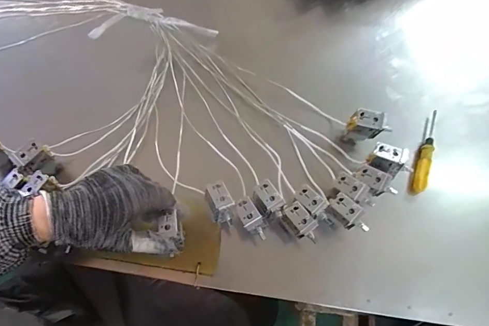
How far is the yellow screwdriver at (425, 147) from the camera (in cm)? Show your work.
Edge pixels: (434, 109), (417, 194)
Actual size across the view ≈ 12.2 cm
Size in pixels = sqrt((434 - 417)^2 + (194 - 109)^2) = 87 px
Focal length ≈ 350 px
Depth = focal length * actual size / size in pixels = 350 * 12.2 / 87 = 49.1 cm
